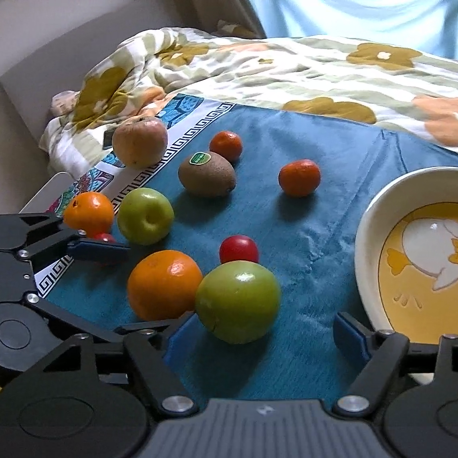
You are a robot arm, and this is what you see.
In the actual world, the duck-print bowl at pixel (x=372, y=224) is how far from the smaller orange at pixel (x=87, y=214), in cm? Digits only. 26.1
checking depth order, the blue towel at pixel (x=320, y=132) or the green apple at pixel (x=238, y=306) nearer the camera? green apple
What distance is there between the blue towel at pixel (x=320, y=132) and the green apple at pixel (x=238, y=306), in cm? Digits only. 25.3
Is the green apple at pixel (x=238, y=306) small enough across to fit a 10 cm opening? Yes.
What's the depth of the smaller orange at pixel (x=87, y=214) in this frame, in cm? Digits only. 26.1
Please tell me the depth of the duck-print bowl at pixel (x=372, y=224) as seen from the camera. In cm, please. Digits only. 20.6
